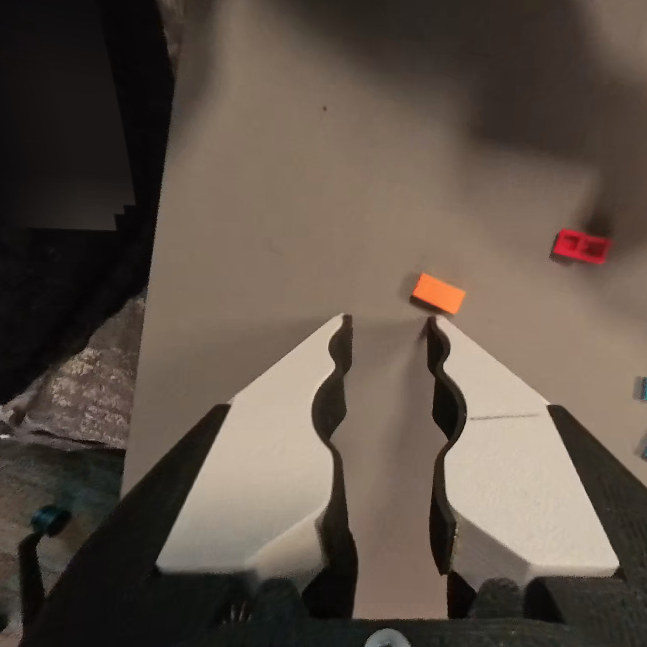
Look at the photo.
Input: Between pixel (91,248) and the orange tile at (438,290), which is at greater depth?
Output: Pixel (91,248) lies farther out.
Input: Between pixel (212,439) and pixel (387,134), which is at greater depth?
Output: Pixel (387,134) lies farther out.
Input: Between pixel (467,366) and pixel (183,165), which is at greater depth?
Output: Pixel (183,165) lies farther out.
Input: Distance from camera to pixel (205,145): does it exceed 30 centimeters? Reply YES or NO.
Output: NO
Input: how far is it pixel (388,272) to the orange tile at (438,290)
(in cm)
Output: Roughly 2.0 centimeters in a straight line.
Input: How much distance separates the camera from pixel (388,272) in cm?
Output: Pixel (388,272) sits about 15.5 centimeters away.
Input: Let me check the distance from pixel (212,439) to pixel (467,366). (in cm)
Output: Just about 6.1 centimeters.
